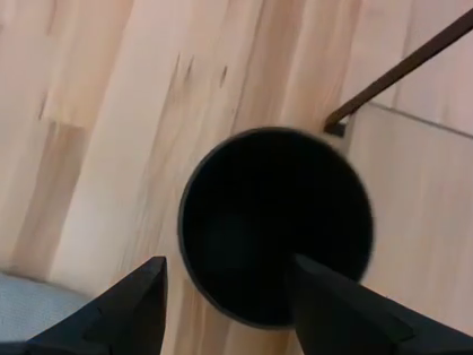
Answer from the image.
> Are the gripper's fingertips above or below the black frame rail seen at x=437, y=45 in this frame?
below
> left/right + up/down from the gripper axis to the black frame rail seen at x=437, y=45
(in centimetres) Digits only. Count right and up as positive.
10.3, 6.8
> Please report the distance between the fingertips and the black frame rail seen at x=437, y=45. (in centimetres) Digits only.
15.0
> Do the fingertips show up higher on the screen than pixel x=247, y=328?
yes
